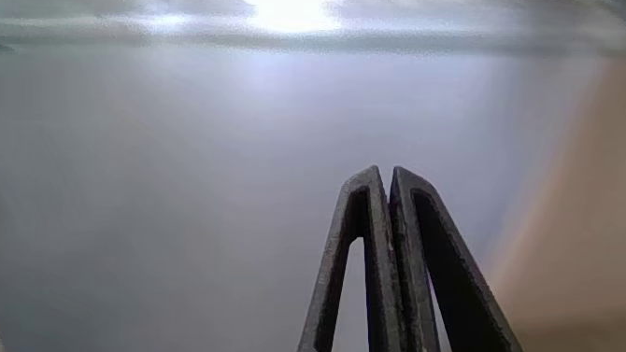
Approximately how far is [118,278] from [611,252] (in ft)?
2.562

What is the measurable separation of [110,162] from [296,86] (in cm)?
18.5

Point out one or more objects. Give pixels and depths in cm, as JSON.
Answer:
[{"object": "grey panel", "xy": [250, 222], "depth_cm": 64.9}]

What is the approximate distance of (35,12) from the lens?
1.490 ft

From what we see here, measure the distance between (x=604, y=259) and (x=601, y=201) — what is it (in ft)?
0.561

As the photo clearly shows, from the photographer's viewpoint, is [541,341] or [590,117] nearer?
[590,117]

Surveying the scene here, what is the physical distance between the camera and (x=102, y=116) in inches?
20.64

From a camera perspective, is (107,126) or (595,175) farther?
(595,175)

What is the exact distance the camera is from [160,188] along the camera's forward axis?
592 mm

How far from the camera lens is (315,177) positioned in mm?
618

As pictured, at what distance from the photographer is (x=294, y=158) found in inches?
23.41

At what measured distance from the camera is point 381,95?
1.836 feet

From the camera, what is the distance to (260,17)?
486 mm

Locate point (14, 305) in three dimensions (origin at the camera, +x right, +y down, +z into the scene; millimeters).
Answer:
(-335, 145, 675)

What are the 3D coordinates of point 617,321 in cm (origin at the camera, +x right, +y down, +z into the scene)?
(61.9, 29.6, 118.9)

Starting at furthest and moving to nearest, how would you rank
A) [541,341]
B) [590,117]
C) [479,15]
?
[541,341]
[590,117]
[479,15]

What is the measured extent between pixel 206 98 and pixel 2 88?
161mm

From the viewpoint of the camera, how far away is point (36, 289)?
0.662 m
